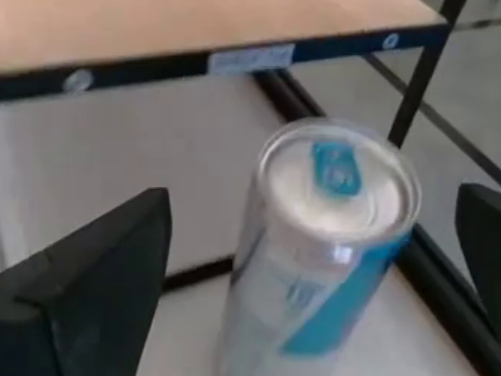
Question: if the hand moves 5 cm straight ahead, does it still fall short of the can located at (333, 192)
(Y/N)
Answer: N.

